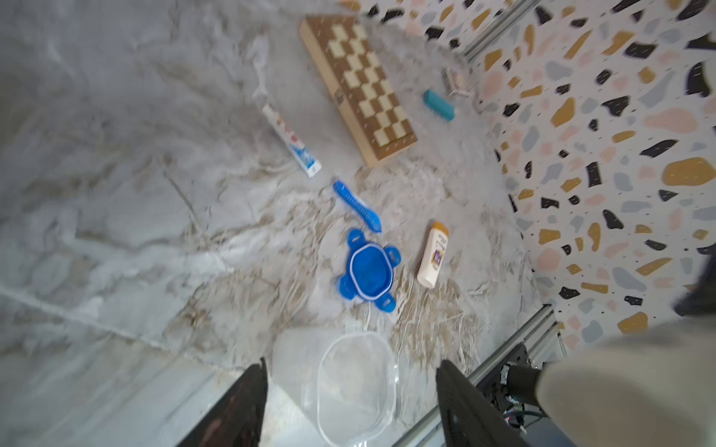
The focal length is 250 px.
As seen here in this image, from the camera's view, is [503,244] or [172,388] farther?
[503,244]

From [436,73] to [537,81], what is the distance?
10.15 inches

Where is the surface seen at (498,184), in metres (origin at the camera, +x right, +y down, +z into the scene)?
(0.404, -0.127, 0.702)

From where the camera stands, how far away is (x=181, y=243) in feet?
0.900

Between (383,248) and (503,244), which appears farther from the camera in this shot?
(503,244)

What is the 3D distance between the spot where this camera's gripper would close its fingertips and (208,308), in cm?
24.1

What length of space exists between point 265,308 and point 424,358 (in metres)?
0.279

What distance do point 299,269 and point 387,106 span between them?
1.063 feet

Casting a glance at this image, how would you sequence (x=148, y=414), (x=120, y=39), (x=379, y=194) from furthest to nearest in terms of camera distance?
(x=379, y=194), (x=120, y=39), (x=148, y=414)

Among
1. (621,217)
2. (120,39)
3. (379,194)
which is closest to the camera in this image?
(120,39)

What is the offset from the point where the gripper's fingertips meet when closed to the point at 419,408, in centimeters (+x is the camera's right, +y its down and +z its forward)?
(10.4, 20.9, 29.9)

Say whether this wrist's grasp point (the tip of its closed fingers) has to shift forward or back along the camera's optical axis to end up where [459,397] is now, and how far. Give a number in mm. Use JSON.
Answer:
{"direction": "back", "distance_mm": 22}

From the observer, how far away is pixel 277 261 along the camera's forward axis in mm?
326

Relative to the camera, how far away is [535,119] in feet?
2.172

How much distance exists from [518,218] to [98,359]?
2.907 feet

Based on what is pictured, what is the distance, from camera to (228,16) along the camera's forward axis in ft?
1.202

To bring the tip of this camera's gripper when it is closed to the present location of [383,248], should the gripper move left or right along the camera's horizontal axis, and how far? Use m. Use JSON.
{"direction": "right", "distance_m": 0.050}

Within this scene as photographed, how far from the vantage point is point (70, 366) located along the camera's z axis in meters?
0.213

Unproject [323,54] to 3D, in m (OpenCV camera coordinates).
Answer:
(-0.049, -0.270, 0.407)

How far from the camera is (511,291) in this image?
0.617 metres

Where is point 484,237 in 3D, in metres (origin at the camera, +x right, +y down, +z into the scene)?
(0.314, 0.011, 0.603)

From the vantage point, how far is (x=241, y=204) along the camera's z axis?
1.040ft

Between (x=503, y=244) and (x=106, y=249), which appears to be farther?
(x=503, y=244)

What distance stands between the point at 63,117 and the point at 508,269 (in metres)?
0.796

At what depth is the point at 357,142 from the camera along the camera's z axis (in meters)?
0.433

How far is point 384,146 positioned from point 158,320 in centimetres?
38.2

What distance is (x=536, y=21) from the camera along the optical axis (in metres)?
0.627
